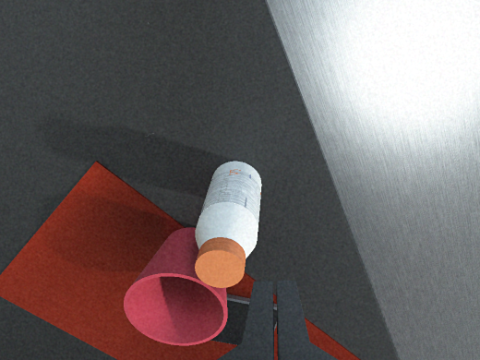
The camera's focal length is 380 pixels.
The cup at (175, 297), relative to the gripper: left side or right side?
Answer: Left.
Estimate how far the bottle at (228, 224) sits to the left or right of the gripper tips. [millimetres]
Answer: Left 28 millimetres.
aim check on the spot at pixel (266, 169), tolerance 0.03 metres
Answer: No.
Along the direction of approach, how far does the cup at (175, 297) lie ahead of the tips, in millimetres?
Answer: ~181 millimetres.
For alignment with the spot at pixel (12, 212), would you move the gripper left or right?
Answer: Left.
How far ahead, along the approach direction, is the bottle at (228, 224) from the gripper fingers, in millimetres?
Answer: ~122 millimetres.
